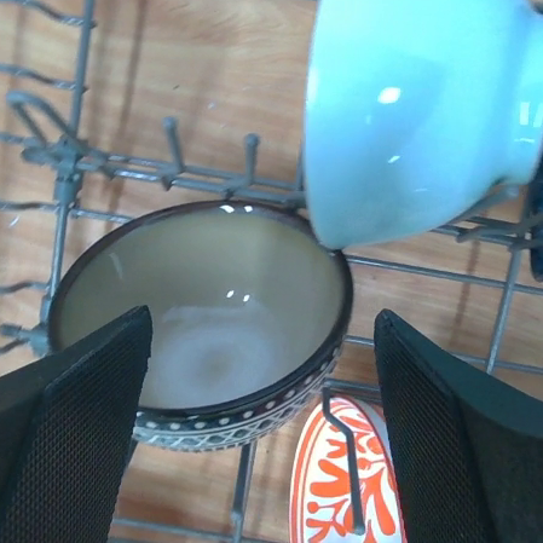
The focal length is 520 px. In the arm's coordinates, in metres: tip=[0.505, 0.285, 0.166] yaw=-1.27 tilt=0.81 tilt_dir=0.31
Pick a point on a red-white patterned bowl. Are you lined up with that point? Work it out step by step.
Red-white patterned bowl: pixel (319, 483)
Going straight down, the gripper lands at: (269, 289)
Error right in the picture ~ 0.024 m
Error up in the picture ~ -0.111 m
Picture right, in the arm's axes = (cos(yaw), sin(yaw)) = (cos(-1.27), sin(-1.27)) = (0.296, -0.955)
Picture up, in the arm's axes = (-sin(yaw), cos(yaw)) = (0.955, 0.296)
Move = error right * picture right + error up * picture up = 0.024 * (0.296, -0.955) + (-0.111) * (0.955, 0.296) = (-0.099, -0.056) m
New position = tip + move = (0.505, 0.285) + (-0.099, -0.056) = (0.406, 0.229) m
Length of the move = sqrt((-0.099)**2 + (-0.056)**2) = 0.114 m
Lined up (within 0.02 m)? 0.114 >= 0.02, so no
